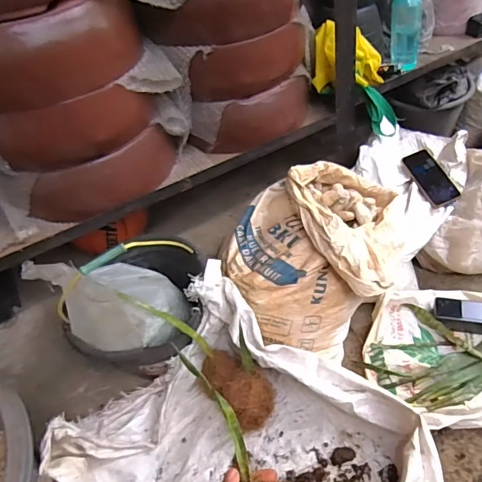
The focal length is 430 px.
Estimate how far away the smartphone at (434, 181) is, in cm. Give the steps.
Opposite edges: (412, 153), (449, 203)
Physical size across the line of sight ≈ 15.6 cm
Size in pixels = √((449 − 412)² + (203 − 153)²) = 62 px
Depth = focal length × physical size ÷ size in pixels = 430 × 15.6 ÷ 62 = 108.2 cm
